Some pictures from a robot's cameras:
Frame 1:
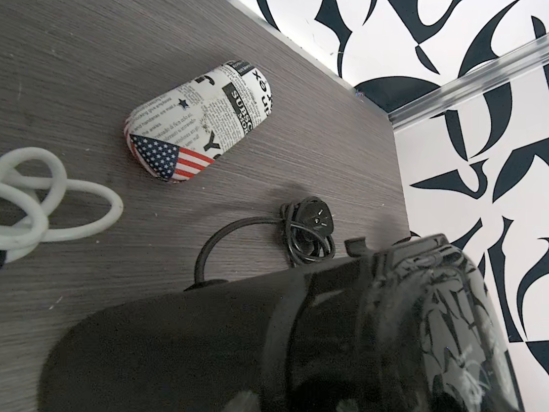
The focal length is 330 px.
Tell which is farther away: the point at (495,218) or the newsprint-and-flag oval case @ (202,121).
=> point at (495,218)
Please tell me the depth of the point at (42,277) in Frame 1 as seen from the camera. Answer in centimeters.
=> 24.5
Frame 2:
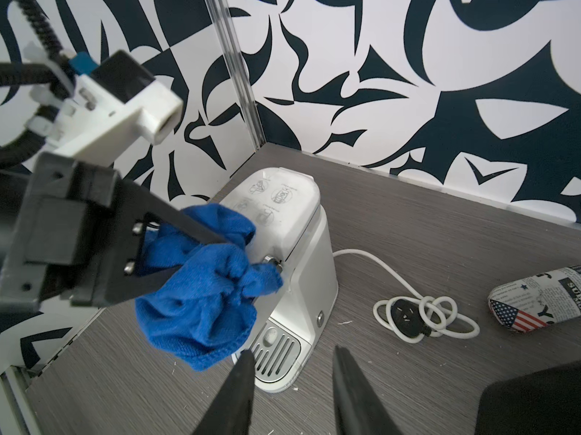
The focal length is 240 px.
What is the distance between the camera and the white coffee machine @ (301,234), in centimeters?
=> 24.3
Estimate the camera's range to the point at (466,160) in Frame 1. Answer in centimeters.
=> 61.0
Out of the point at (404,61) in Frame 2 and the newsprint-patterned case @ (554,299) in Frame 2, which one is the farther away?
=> point at (404,61) in Frame 2
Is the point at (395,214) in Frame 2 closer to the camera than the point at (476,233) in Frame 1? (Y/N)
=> Y
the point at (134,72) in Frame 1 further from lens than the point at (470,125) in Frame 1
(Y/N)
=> N
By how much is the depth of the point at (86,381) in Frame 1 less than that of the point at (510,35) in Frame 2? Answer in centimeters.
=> 14.0
